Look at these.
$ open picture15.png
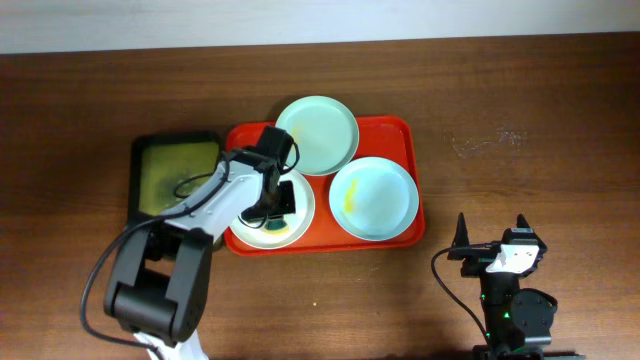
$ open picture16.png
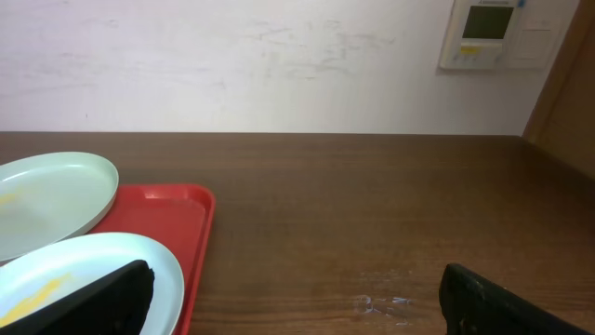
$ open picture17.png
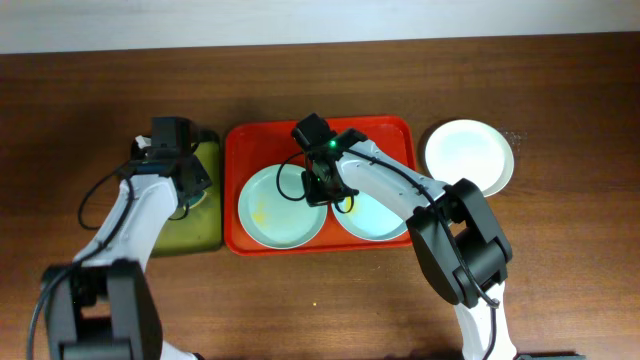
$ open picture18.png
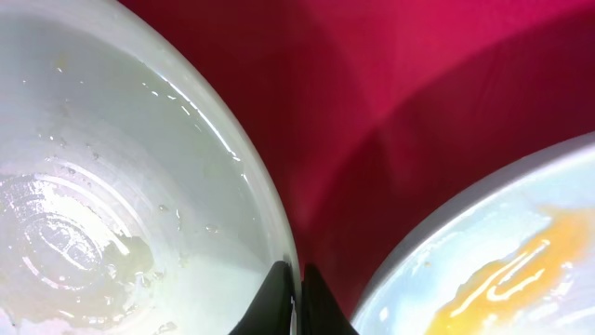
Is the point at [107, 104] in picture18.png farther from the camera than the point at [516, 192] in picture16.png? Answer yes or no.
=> No
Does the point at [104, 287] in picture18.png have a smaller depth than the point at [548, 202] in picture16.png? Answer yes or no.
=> Yes
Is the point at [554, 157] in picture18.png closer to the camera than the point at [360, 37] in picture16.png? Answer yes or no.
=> Yes
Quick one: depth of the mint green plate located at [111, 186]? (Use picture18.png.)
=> 10.0 cm
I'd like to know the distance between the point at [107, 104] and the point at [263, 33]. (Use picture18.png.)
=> 5.2 cm
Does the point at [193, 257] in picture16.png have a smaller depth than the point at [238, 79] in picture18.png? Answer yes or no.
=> No
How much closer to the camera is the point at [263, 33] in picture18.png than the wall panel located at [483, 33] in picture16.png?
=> 47.3 cm
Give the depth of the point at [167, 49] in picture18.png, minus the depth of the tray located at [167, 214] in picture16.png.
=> -29.5 cm
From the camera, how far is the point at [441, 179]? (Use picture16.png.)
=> 49.0 cm
